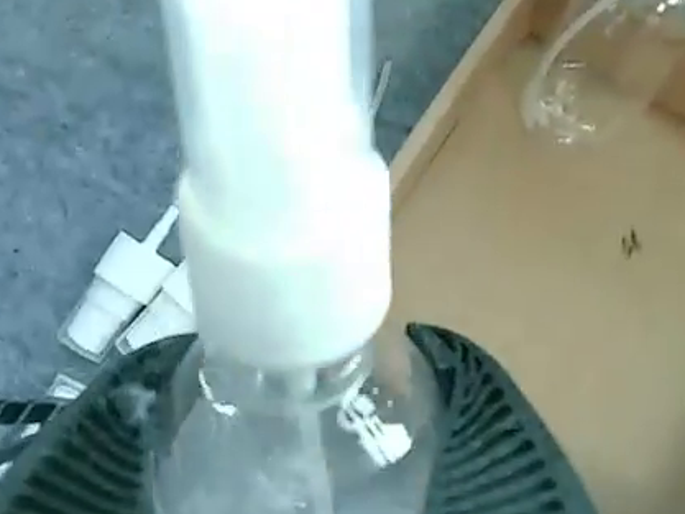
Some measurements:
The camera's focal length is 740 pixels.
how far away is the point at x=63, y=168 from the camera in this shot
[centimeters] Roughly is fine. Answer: Measured from the camera, the point at x=63, y=168 is 27 centimeters away.
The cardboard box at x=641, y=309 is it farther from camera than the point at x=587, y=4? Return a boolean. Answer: true
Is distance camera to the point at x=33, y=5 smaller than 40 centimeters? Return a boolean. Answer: true
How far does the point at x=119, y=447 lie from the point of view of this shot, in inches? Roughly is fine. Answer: Along the camera's viewing axis, the point at x=119, y=447 is 4 inches out.
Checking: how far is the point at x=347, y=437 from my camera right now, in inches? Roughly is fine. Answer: From where the picture was taken, the point at x=347, y=437 is about 4 inches away.
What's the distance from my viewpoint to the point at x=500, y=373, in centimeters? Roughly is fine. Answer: The depth of the point at x=500, y=373 is 11 centimeters.
